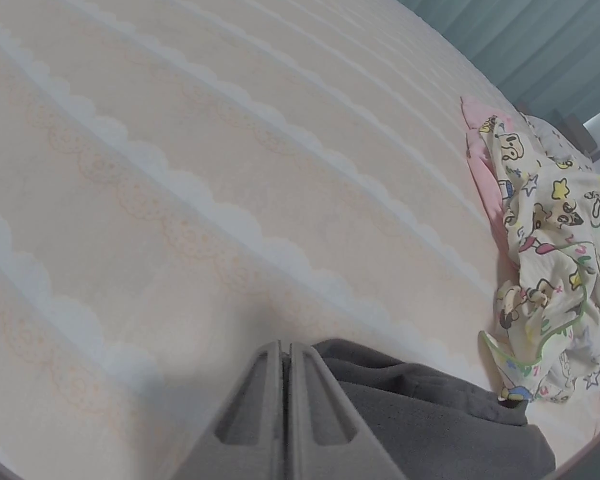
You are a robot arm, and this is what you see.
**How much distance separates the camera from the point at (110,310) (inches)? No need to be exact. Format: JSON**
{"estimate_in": 3}

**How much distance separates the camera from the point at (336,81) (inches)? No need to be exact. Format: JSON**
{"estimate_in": 8}

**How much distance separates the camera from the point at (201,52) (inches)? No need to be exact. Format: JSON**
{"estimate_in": 6}

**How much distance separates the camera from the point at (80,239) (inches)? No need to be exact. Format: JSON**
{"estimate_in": 3}

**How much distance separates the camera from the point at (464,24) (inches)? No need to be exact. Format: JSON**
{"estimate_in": 33}

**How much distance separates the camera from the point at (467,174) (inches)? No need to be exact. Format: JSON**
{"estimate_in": 10}

